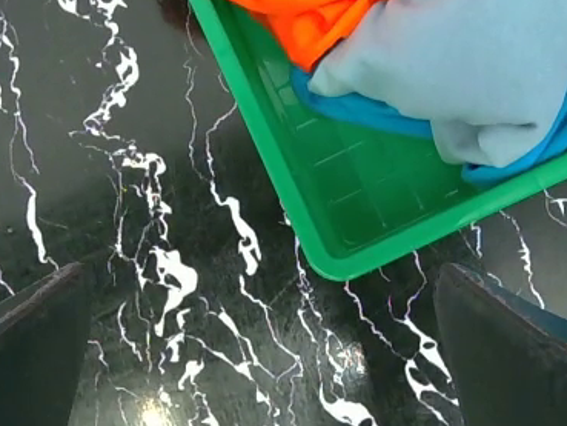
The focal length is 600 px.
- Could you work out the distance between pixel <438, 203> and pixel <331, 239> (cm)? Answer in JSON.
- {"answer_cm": 7.2}
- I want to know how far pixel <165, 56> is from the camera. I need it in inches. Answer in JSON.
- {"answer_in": 16.4}
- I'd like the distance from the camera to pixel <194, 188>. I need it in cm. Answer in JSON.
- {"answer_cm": 40.4}
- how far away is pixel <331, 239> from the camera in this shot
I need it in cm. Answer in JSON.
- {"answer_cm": 35.9}
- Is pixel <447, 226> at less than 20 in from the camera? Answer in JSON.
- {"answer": true}
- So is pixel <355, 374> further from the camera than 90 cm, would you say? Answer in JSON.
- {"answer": false}
